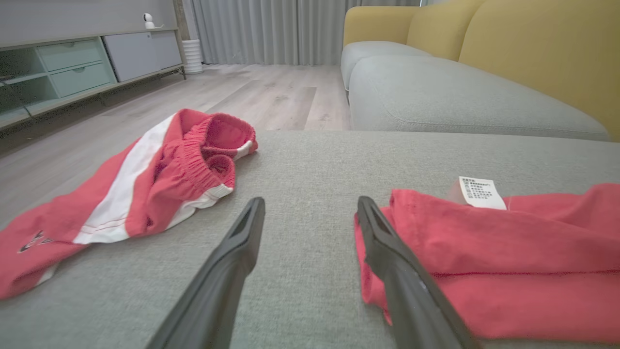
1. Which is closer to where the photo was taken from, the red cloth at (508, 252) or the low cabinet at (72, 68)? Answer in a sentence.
In the depth comparison of the red cloth at (508, 252) and the low cabinet at (72, 68), the closer one is the red cloth.
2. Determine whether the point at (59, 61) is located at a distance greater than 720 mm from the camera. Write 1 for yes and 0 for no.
1
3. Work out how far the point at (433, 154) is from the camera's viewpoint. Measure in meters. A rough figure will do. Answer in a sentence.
The point at (433, 154) lies at roughly 0.29 m from the camera.
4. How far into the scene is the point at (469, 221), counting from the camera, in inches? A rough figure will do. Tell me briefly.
The point at (469, 221) is at a depth of 6 in.
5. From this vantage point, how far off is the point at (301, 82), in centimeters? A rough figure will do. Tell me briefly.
The depth of the point at (301, 82) is 236 cm.
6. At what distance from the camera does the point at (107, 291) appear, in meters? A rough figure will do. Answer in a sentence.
Relative to the camera, the point at (107, 291) sits at a depth of 0.15 m.
